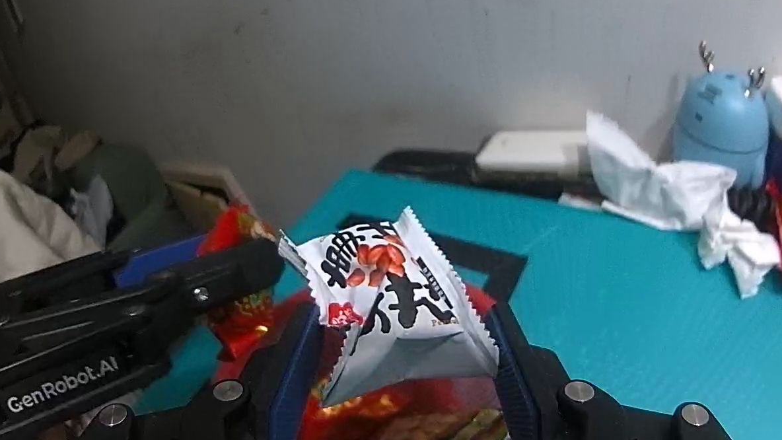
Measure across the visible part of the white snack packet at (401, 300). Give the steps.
Actual size ≈ 4.1 cm
Endpoints: (321, 315), (465, 289)
Apparent size = √((465 - 321)² + (315 - 289)²) = 146 px
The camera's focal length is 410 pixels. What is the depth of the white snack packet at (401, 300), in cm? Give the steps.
Depth = focal length × actual size / apparent size = 410 × 4.1 / 146 = 11.5 cm
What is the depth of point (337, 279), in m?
0.12
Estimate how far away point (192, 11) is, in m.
0.53
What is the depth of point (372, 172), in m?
0.46
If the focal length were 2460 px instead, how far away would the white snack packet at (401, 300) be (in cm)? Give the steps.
Depth = focal length × actual size / apparent size = 2460 × 4.1 / 146 = 69.1 cm
